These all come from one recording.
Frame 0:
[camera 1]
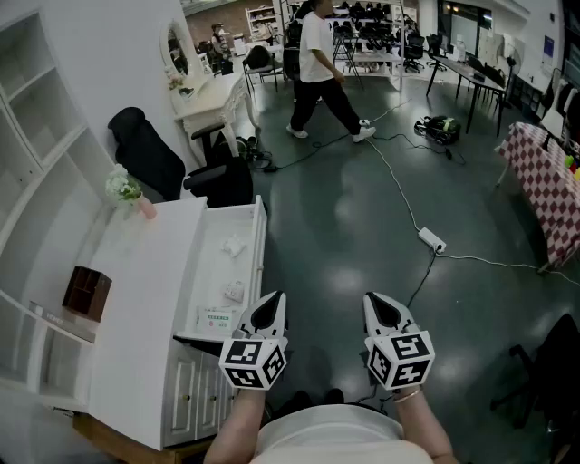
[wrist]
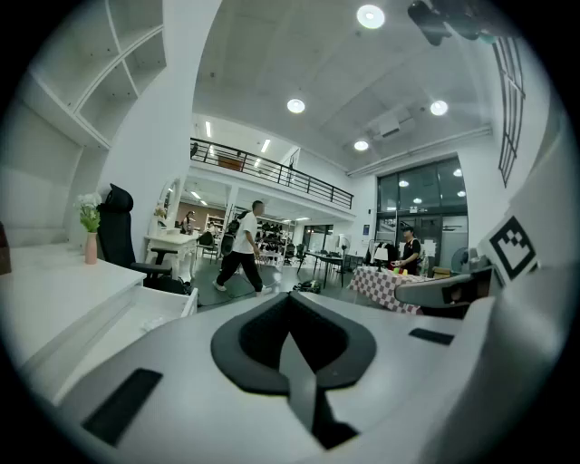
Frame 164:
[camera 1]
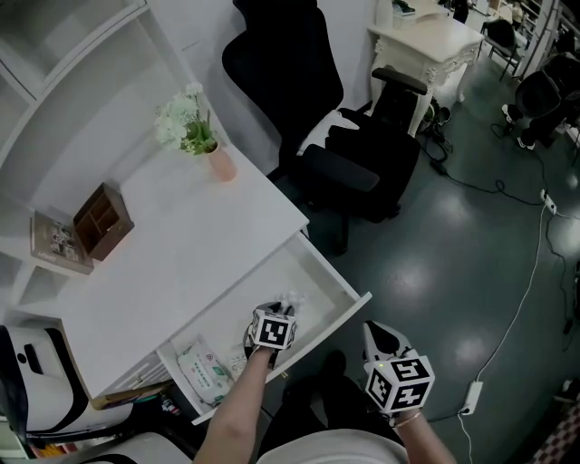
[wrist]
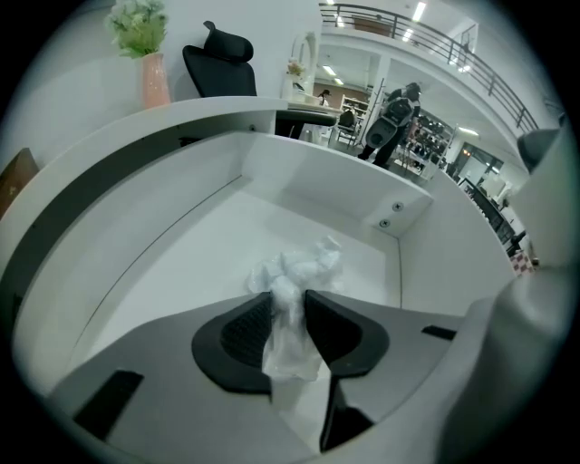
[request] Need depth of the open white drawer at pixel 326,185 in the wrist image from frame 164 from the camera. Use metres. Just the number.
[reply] 0.18
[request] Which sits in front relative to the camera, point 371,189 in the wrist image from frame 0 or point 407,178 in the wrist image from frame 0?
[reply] point 407,178 in the wrist image from frame 0
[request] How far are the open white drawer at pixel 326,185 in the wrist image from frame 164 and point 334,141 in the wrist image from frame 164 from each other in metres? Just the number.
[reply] 3.50
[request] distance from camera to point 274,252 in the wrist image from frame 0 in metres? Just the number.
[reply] 4.72
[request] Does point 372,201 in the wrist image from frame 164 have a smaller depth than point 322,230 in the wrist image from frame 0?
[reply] Yes.
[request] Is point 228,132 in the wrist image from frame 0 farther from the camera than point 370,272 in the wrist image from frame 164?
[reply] Yes.
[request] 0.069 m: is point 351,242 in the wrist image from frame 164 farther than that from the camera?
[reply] Yes.
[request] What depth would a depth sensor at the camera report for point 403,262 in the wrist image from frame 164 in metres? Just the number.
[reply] 0.14
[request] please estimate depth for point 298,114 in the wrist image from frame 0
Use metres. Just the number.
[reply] 3.76
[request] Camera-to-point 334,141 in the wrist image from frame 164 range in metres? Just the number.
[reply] 2.86
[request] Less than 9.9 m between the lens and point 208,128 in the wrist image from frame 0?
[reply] Yes.
